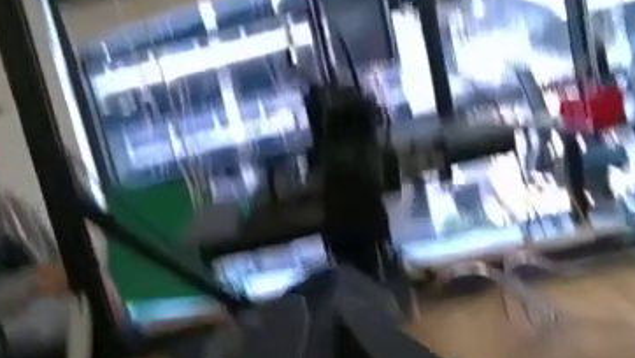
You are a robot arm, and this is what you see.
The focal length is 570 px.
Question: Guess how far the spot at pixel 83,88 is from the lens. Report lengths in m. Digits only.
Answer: 3.308

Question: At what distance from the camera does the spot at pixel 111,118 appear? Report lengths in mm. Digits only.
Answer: 3319

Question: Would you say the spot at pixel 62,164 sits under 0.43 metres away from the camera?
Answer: nope

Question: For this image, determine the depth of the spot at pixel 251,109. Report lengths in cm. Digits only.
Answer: 328.8

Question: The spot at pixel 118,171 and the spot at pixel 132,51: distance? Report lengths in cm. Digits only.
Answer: 70.8

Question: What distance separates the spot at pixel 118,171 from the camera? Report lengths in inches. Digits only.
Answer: 132.2

